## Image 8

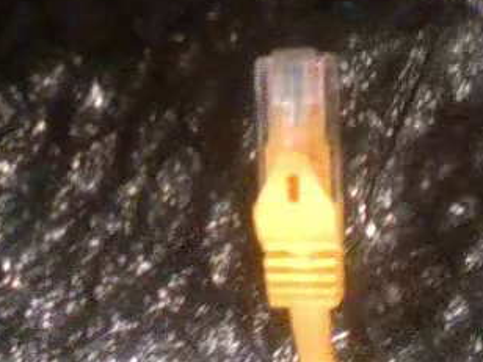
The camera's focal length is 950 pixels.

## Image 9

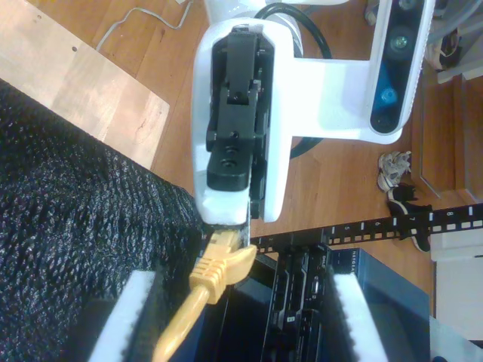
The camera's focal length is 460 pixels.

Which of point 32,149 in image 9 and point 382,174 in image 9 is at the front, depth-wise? point 32,149 in image 9
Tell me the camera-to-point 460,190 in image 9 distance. 308.7 centimetres
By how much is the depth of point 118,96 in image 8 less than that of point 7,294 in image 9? 34.0 centimetres
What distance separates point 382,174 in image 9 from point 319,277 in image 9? 250.3 centimetres
